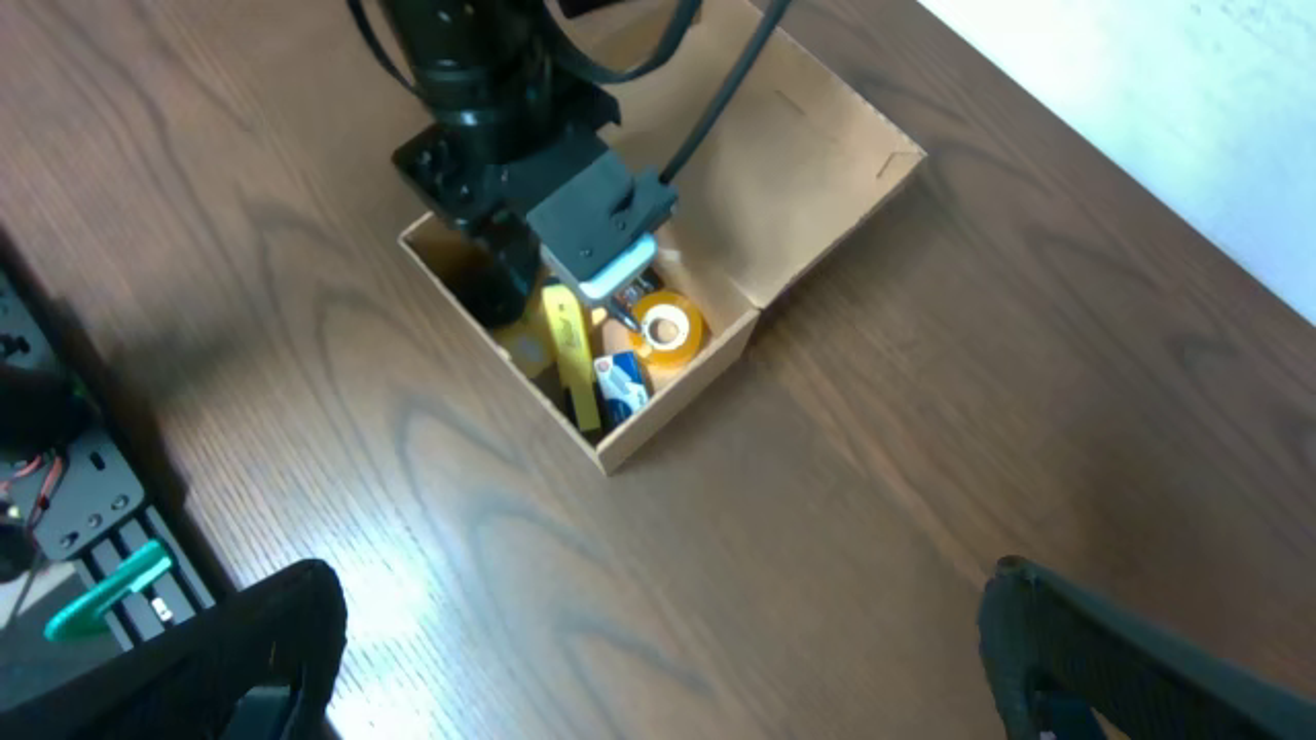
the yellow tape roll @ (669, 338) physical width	4.7 cm.
